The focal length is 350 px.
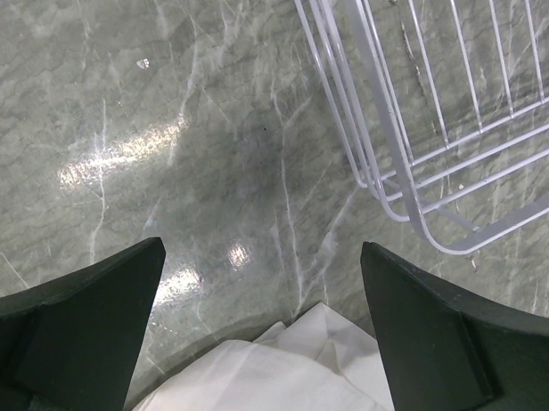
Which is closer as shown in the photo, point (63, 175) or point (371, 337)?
point (63, 175)

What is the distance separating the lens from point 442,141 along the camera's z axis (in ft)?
0.899

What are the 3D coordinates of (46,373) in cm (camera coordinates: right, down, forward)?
(-5.0, 3.7, 7.6)

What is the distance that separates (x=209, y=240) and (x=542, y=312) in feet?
1.049

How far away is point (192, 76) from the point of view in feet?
0.753

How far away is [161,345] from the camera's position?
25.7cm

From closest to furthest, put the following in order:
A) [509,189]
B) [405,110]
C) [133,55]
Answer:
[133,55]
[405,110]
[509,189]

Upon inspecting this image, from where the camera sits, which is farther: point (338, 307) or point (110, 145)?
point (338, 307)

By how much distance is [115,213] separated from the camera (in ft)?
0.770

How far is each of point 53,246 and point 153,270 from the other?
13.4 centimetres

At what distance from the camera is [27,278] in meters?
0.230

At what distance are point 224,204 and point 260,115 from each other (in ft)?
0.221

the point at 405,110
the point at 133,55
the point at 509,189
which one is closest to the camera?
the point at 133,55

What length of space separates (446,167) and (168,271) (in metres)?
0.230

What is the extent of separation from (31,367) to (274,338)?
0.686ft

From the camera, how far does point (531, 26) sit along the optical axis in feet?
0.885

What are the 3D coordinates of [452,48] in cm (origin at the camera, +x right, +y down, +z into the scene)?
(13.5, -12.0, 26.3)

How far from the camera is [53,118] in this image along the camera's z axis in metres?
0.217

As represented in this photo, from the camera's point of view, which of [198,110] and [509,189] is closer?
[198,110]

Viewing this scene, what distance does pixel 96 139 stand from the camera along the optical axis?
0.225 metres

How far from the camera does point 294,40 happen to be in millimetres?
238

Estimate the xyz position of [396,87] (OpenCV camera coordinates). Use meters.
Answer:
(0.091, -0.088, 0.259)

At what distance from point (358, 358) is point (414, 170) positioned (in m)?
0.148
